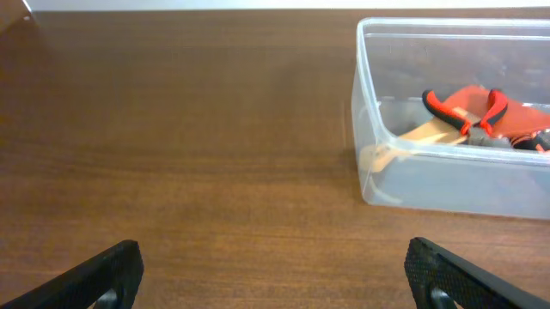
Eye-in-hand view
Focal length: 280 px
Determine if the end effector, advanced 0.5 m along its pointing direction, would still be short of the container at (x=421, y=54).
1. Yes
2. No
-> 2.
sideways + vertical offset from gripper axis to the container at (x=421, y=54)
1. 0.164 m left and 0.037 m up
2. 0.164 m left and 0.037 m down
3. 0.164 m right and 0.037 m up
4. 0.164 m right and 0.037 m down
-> 3.
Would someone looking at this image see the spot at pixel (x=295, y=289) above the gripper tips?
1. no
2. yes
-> 1.
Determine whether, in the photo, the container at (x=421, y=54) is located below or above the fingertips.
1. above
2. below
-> 1.
